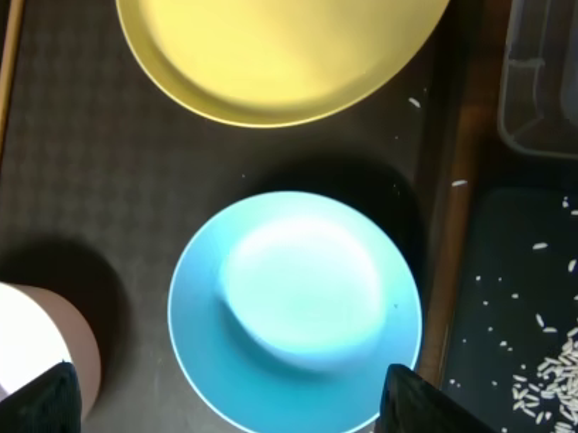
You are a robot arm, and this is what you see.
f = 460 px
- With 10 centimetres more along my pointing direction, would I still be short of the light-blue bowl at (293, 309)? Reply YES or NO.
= YES
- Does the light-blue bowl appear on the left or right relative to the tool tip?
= right
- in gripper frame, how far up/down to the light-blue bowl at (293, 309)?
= down 7.5 centimetres
